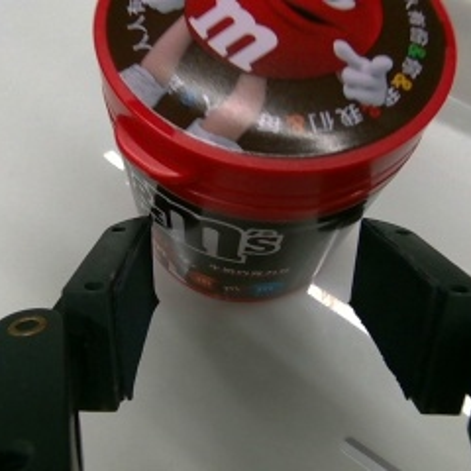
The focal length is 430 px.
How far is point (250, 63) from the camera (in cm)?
7.4
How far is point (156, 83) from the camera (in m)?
0.074
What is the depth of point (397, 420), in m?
0.117
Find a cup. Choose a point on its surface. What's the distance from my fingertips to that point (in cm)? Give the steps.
Where the fingertips would meet: pixel (250, 268), depth ≈ 11.2 cm
Cup: pixel (277, 95), depth ≈ 7.3 cm
Forward = object depth - fingertip depth = 7.3 - 11.2 = -3.9 cm
Right of the fingertips ≈ 0.2 cm
Down from the fingertips ≈ -3.3 cm
Distance = √(forward² + right² + down²) = √((-3.9)² + 0.2² + (-3.3)²) = 5.1 cm
